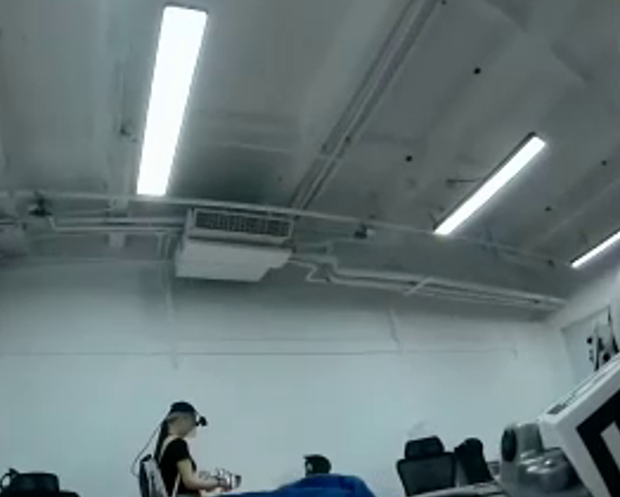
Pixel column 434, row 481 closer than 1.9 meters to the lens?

No

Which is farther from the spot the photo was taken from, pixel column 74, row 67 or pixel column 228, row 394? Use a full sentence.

Comparing pixel column 74, row 67 with pixel column 228, row 394, the object at greater depth is pixel column 228, row 394.

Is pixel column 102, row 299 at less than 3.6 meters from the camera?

Yes

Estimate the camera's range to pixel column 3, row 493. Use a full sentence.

The camera sees pixel column 3, row 493 at a depth of 1.13 meters.

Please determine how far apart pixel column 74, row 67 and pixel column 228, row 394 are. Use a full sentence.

Pixel column 74, row 67 and pixel column 228, row 394 are 2.77 meters apart.

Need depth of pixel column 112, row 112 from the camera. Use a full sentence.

Judging by eye, pixel column 112, row 112 is 2.05 meters from the camera.

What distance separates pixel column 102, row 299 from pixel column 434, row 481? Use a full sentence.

The real-world distance between pixel column 102, row 299 and pixel column 434, row 481 is approximately 3.35 meters.

